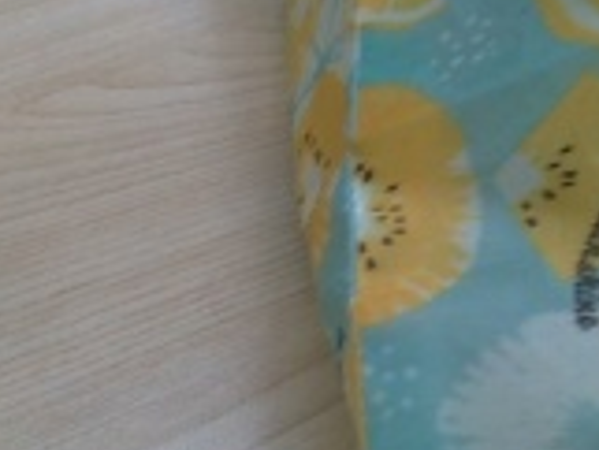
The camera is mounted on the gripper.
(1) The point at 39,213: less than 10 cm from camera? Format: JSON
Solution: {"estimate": false}
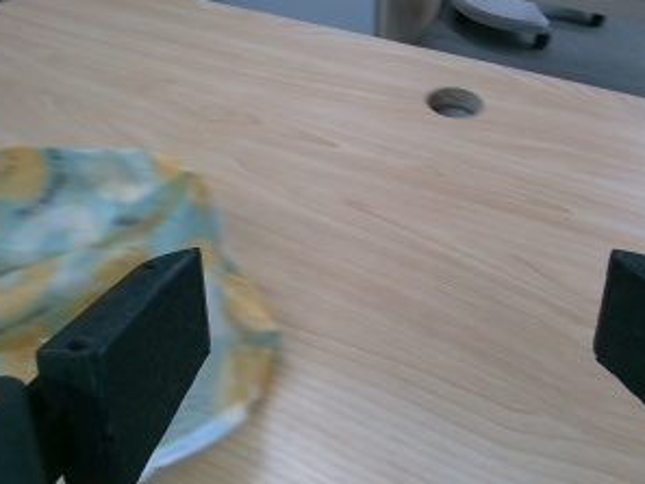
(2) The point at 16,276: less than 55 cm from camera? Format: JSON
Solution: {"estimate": true}
